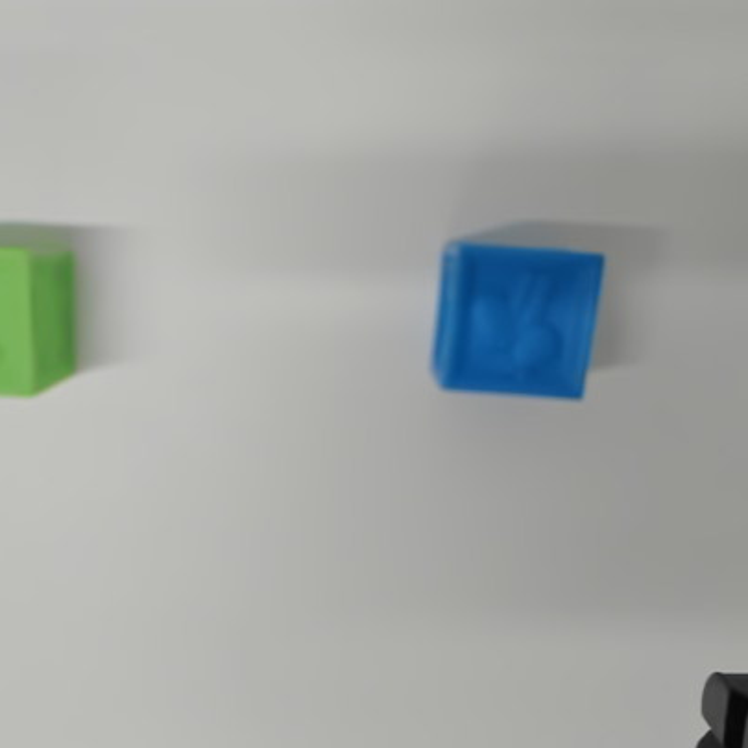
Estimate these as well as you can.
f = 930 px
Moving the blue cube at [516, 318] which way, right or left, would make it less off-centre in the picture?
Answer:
left
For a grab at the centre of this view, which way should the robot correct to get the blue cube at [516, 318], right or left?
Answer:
right
